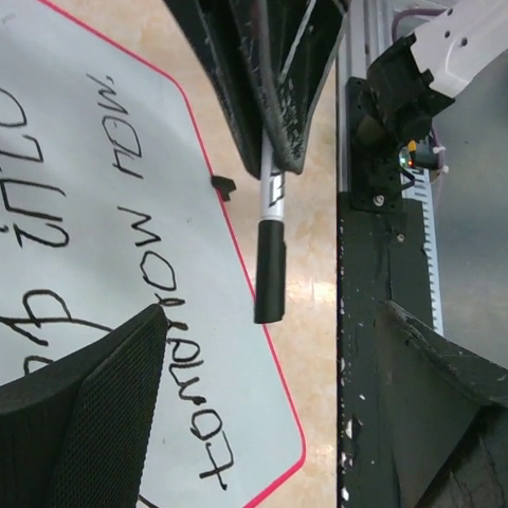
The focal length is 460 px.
The gripper must shift which way to line up with the whiteboard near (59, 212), left or right?
Options: left | right
left
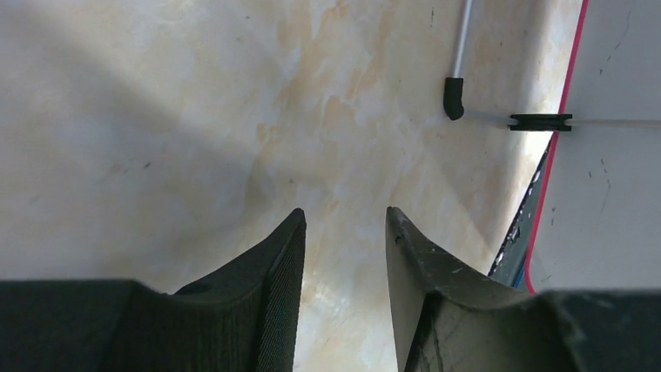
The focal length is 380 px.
The gripper must shift which way to line up with the black clip near (531, 122), left or right?
Options: left | right
right
